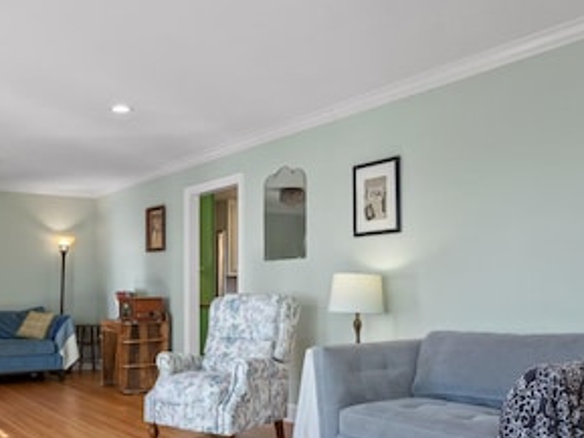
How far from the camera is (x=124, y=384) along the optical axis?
636 cm

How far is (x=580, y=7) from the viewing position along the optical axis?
3.31 meters

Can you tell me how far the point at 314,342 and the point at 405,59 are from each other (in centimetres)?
211

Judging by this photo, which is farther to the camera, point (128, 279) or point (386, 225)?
point (128, 279)

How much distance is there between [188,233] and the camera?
6.40 metres

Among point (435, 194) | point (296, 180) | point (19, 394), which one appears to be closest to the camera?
point (435, 194)

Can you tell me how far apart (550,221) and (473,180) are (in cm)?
53

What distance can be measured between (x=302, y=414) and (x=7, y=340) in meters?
4.50

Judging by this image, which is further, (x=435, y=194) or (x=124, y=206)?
(x=124, y=206)

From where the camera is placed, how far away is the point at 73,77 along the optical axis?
158 inches

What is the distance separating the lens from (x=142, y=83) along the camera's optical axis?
4.17 metres

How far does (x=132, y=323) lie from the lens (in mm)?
6447

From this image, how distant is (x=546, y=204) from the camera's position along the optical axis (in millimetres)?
3579

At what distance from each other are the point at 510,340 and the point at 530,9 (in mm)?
1543

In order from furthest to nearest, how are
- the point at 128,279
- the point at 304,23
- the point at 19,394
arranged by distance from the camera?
the point at 128,279
the point at 19,394
the point at 304,23

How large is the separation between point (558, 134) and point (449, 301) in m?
1.06

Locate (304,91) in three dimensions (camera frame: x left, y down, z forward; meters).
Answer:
(-0.06, -0.80, 4.45)

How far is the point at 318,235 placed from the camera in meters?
4.95

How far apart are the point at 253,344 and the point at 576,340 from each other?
6.99 feet

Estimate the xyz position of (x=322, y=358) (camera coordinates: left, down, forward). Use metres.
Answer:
(-0.15, 0.71, 3.35)

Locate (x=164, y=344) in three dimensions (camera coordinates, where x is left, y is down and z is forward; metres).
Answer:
(1.30, 1.28, 6.61)

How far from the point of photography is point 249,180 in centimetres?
562
